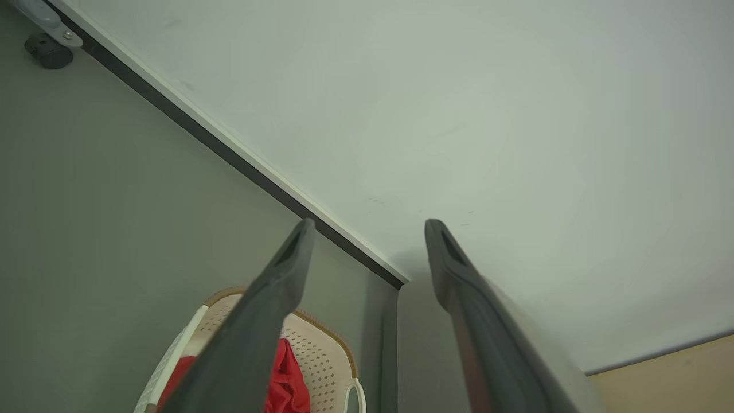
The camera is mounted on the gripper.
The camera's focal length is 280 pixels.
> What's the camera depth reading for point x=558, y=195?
About 696 millimetres.
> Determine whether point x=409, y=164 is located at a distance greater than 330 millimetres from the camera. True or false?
True.
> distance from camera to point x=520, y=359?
About 64 millimetres.
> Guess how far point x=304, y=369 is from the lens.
About 524 millimetres.
